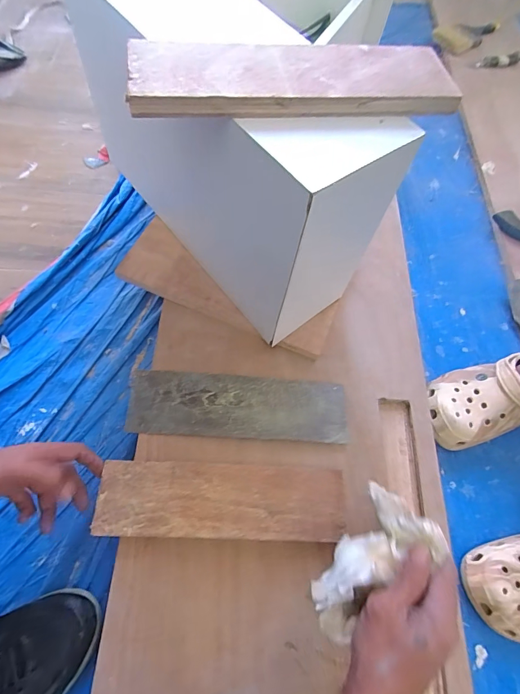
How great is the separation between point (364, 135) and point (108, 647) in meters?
0.570

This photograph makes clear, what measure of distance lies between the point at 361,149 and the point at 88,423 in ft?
1.718

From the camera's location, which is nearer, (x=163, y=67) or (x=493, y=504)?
(x=163, y=67)

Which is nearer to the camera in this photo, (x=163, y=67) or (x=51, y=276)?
(x=163, y=67)

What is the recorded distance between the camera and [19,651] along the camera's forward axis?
40.7 centimetres

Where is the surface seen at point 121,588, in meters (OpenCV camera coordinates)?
(-0.154, 0.270, 0.421)

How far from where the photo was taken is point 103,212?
73.5cm

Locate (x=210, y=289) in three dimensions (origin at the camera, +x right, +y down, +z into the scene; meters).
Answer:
(-0.075, -0.087, 0.574)

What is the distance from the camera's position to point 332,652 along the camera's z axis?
415mm

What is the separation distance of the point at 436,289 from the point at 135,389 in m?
0.585

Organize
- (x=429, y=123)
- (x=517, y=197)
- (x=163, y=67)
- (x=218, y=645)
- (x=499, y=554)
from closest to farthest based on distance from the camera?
(x=163, y=67)
(x=218, y=645)
(x=499, y=554)
(x=517, y=197)
(x=429, y=123)

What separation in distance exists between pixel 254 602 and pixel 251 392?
0.245 metres

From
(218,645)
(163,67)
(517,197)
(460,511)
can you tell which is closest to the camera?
(163,67)

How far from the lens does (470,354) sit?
67.6 cm

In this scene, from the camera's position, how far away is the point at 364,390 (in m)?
0.548

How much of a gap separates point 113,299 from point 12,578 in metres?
0.433

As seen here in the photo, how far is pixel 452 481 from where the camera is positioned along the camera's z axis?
0.578 metres

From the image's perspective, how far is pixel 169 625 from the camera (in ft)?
1.362

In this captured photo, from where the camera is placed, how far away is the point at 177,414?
19.74 inches

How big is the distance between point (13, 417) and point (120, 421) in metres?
0.160

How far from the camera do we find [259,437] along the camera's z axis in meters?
0.494

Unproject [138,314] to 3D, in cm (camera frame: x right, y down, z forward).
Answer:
(-21.5, -5.8, 66.9)

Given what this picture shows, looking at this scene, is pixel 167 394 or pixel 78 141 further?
pixel 78 141
